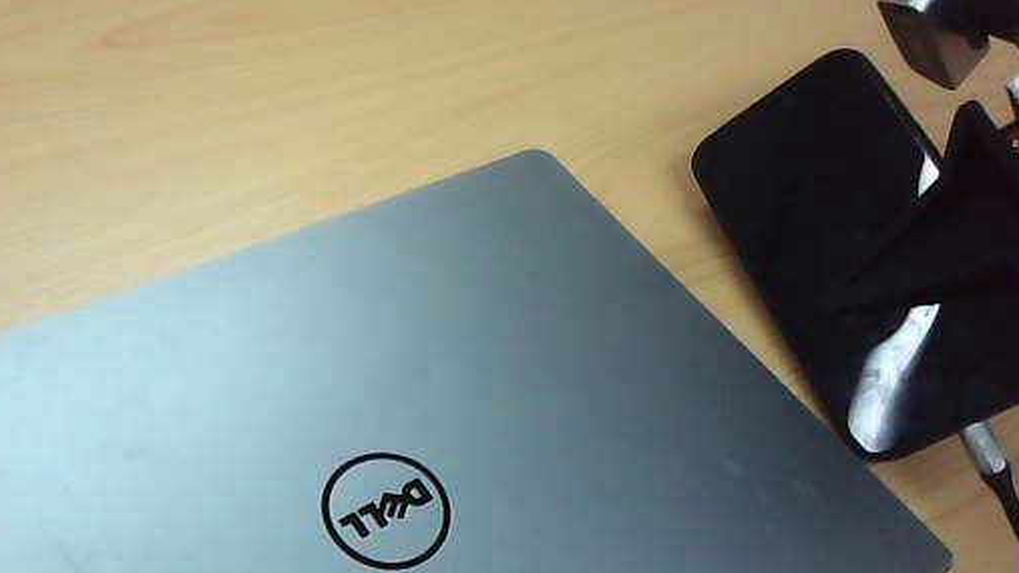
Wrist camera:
breadth of the round logo: 0.039 m
depth of the round logo: 0.280 m
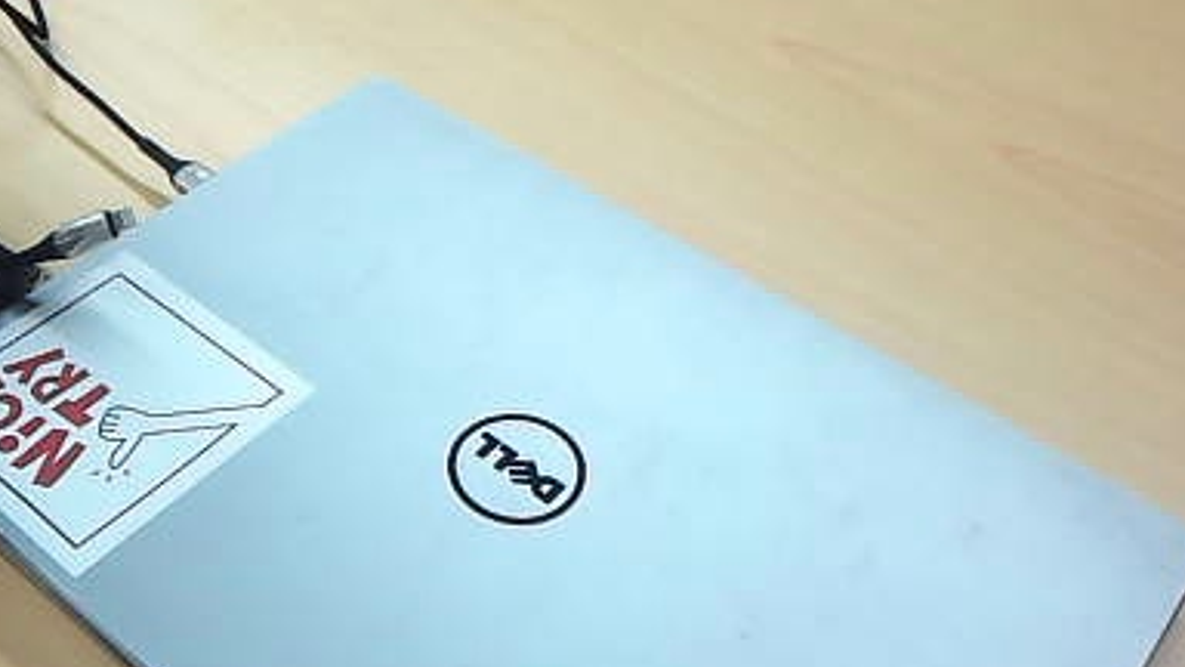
depth of the round logo: 0.409 m
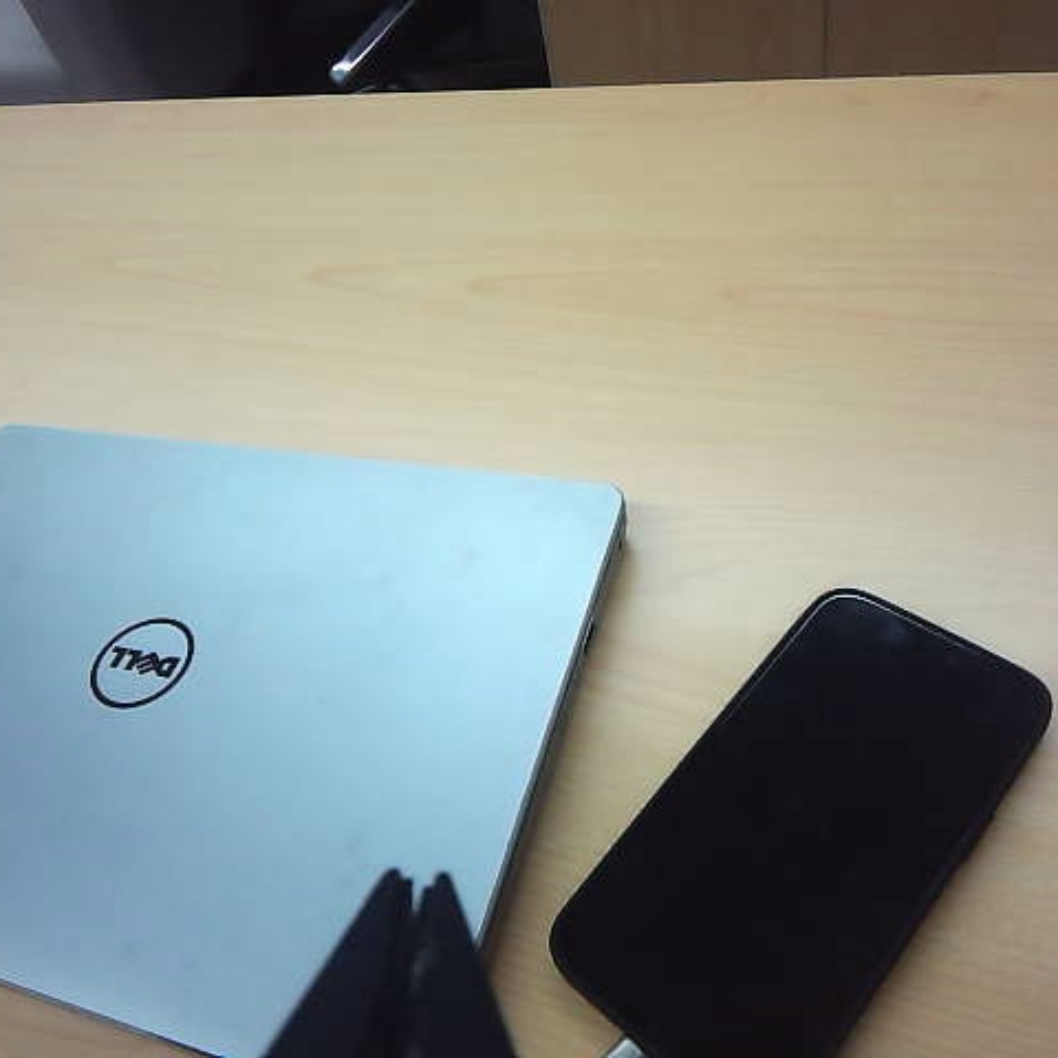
depth of the round logo: 0.380 m
